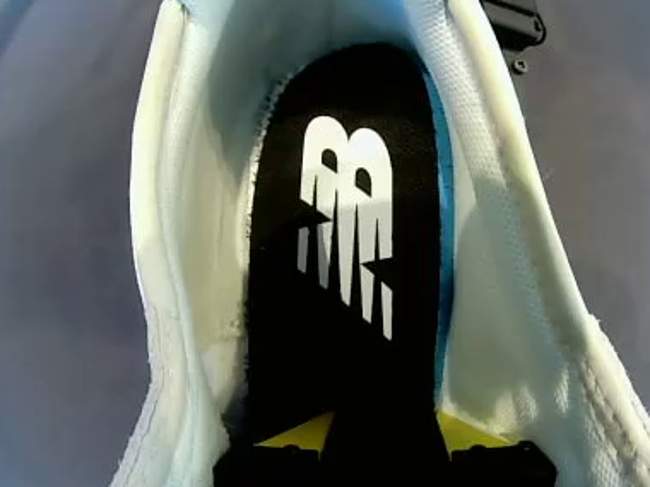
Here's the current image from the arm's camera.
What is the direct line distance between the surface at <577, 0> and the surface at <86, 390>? About 13.8 inches, straight-line.
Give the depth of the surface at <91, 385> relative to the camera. 5.4 inches or so.
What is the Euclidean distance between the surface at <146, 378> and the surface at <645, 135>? About 10.9 inches.
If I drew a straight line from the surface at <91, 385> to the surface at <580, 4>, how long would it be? Straight line: 13.6 inches.
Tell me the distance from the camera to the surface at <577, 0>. Its depth is about 5.8 inches.
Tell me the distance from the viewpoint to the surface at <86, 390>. Approximately 5.4 inches.
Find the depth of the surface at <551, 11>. Around 5.7 inches.
